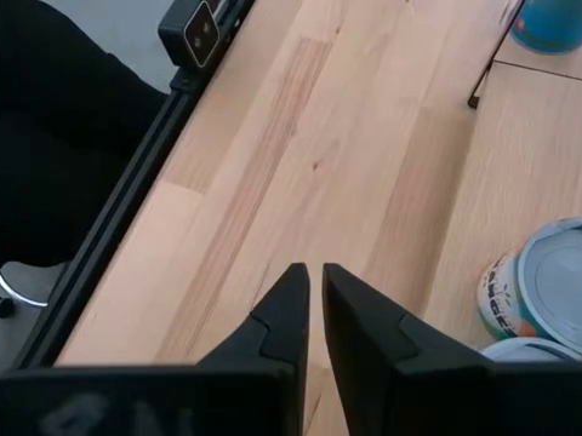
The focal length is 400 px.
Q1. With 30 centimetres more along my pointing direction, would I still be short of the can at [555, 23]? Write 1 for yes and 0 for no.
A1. 0

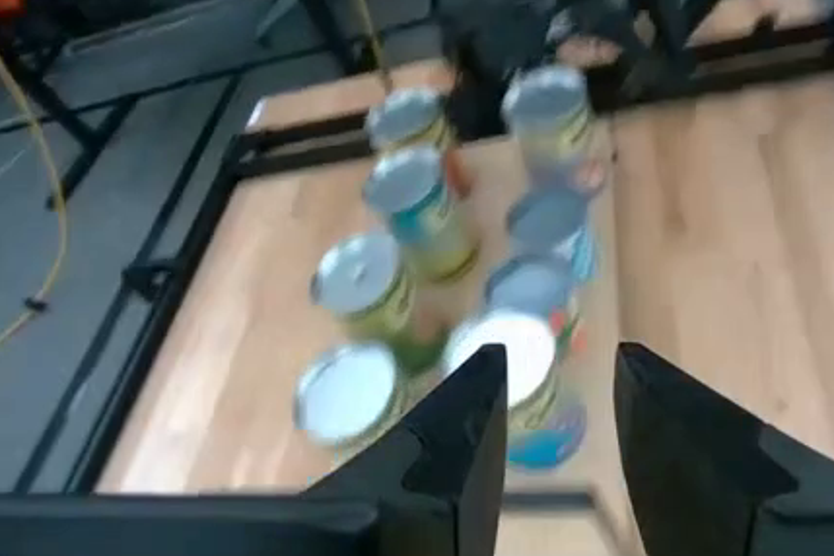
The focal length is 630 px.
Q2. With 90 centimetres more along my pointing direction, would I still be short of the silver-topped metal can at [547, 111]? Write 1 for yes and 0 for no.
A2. 0

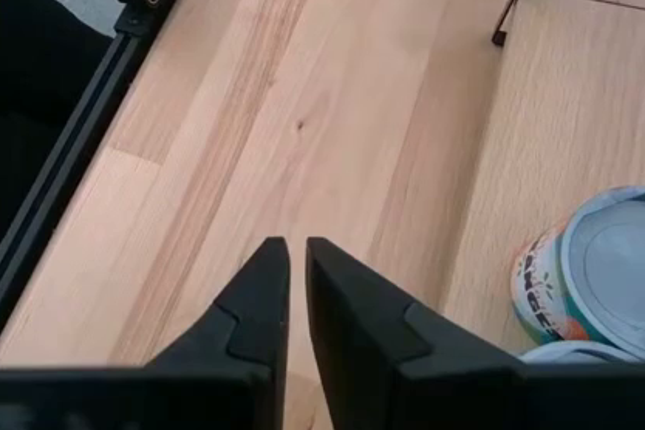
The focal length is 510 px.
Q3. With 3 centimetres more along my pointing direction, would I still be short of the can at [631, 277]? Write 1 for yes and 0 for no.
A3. 1

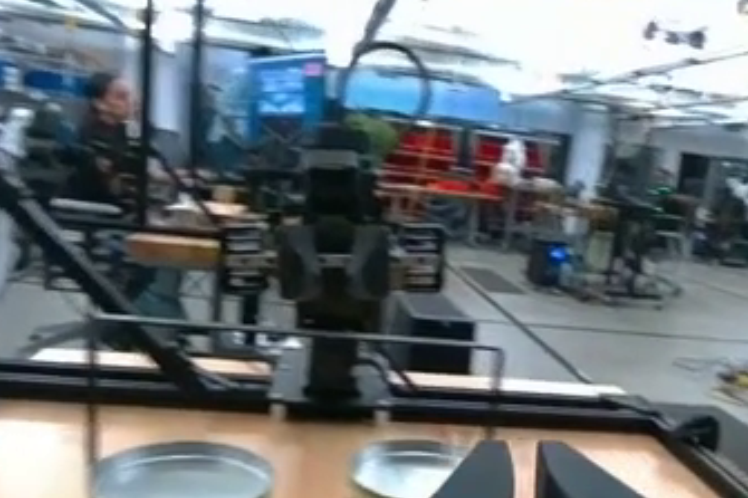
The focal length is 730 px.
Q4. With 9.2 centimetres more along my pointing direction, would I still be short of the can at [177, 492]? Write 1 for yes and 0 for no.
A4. 1

